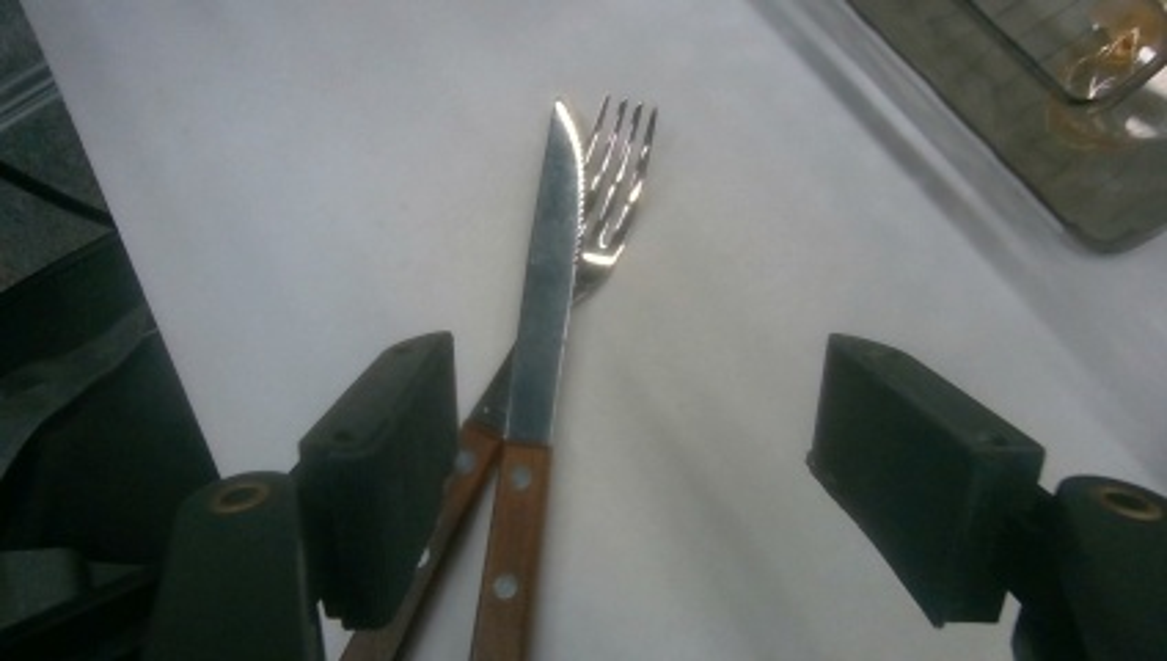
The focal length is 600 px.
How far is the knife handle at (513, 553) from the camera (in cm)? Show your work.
Physical size ≈ 1.3 cm
Opposite edges: (488, 550), (537, 557)
Apparent size = √((537 - 488)² + (557 - 550)²) = 49 px
Distance from the camera = focal length · physical size / apparent size = 600 · 1.3 / 49 = 15.9 cm
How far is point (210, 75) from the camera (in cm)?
21.7
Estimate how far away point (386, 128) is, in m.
0.204
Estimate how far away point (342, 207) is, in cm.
19.8
